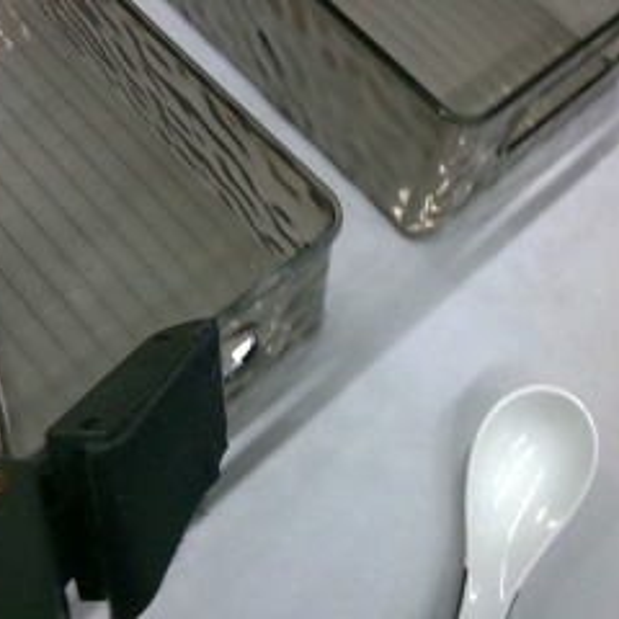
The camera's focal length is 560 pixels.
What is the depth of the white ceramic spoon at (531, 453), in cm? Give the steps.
Physical span ≈ 6.6 cm
Edges: (527, 576), (534, 385)
Span in the image = sqrt((534 - 527)^2 + (576 - 385)^2) = 191 px
Depth = focal length * physical span / span in the image = 560 * 6.6 / 191 = 19.4 cm
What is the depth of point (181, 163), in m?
0.229
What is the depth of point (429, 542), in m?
0.192
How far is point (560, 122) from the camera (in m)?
0.246
